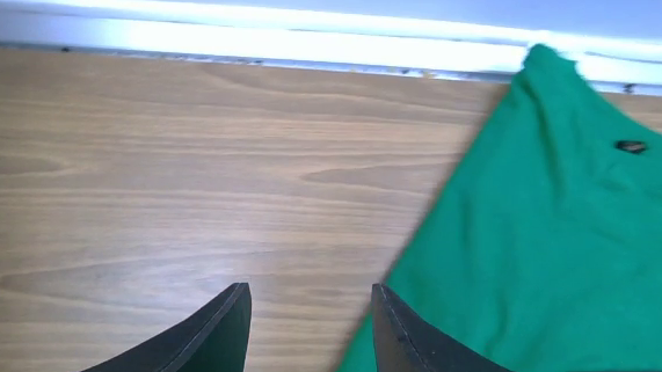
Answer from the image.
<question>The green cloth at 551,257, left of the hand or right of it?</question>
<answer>right</answer>
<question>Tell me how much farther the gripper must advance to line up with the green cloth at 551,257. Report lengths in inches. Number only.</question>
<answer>3.6</answer>
